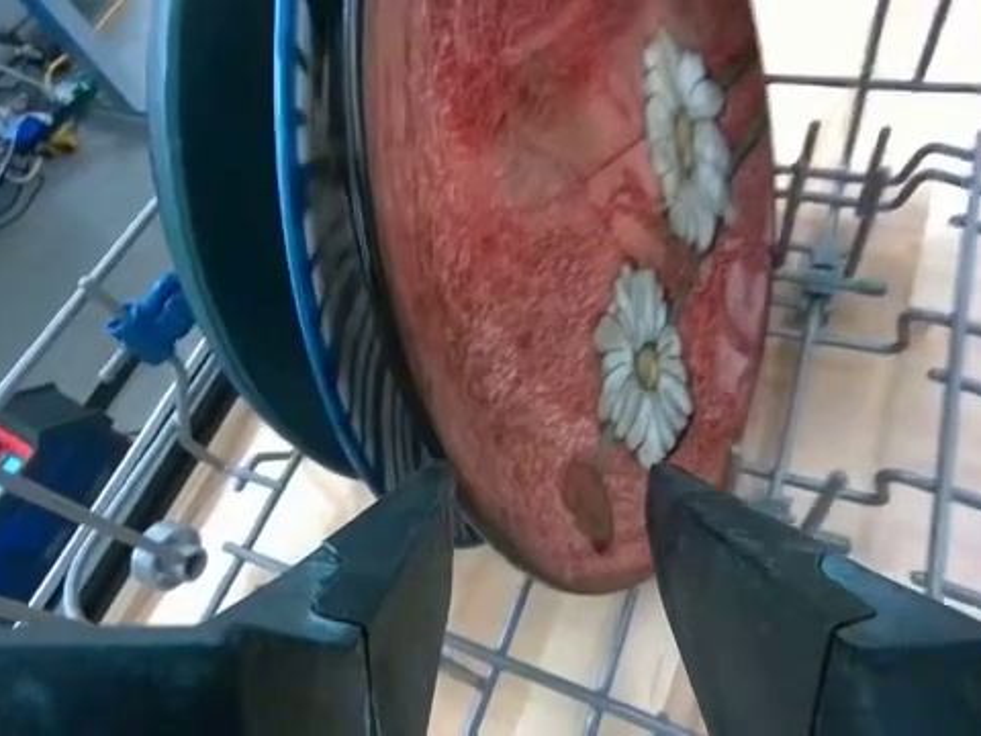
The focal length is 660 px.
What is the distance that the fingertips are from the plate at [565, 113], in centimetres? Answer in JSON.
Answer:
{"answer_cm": 9.9}
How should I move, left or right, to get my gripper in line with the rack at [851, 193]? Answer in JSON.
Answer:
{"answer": "right"}
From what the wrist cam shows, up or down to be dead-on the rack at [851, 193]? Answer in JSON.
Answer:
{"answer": "up"}
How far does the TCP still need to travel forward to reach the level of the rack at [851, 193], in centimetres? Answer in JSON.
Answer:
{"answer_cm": 20.0}
